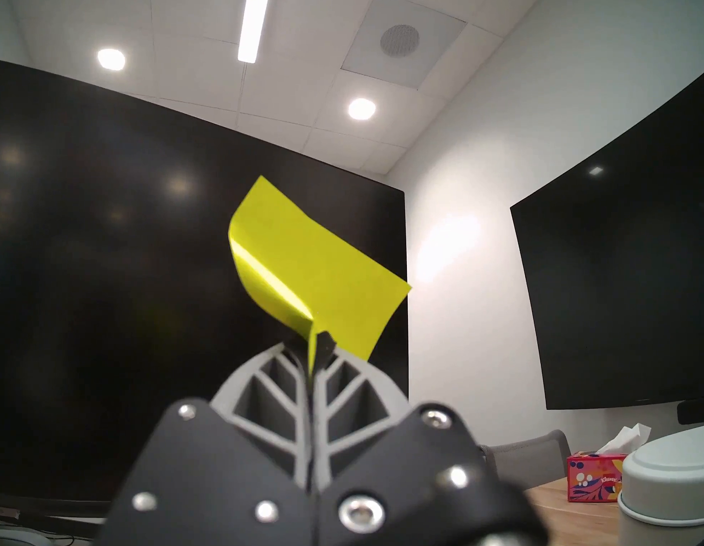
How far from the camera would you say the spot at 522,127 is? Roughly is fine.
1.87 meters
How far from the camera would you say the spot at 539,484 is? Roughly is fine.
1.10 meters
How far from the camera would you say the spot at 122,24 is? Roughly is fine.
1.69 meters
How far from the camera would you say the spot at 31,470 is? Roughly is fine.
0.19 meters
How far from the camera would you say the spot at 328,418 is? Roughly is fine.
0.09 meters
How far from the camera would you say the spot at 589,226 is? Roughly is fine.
1.35 meters
